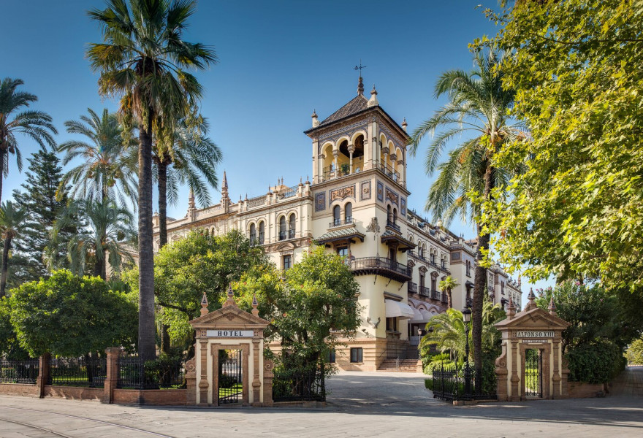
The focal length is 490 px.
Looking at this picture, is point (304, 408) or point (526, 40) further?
point (304, 408)

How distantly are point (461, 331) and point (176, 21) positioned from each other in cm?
2048

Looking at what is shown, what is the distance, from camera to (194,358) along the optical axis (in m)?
16.7

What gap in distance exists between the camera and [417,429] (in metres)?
12.1

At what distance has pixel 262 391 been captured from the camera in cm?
1670

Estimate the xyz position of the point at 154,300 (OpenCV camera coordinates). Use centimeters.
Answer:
(-708, 346, 2091)

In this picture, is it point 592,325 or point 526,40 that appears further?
point 592,325

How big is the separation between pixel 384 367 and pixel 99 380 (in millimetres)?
21944

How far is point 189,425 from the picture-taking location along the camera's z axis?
12.5m

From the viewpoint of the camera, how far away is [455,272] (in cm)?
5469

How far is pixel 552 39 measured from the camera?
11375mm

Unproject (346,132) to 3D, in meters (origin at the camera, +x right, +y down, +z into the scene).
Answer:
(2.05, -7.05, 40.16)

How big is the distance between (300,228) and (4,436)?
98.4 ft

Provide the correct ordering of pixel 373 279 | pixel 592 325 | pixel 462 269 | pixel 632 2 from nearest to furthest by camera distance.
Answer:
pixel 632 2, pixel 592 325, pixel 373 279, pixel 462 269

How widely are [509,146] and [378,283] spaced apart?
2626cm

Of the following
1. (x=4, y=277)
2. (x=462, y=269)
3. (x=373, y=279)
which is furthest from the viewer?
(x=462, y=269)

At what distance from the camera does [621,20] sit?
9.79 meters

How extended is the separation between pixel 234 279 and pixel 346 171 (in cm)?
2021

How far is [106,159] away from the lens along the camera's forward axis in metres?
31.2

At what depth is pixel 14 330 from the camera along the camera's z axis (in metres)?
19.8

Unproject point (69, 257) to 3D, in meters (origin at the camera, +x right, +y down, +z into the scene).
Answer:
(-16.37, 2.49, 31.95)

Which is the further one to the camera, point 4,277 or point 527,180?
point 4,277

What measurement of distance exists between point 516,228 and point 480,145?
715 centimetres
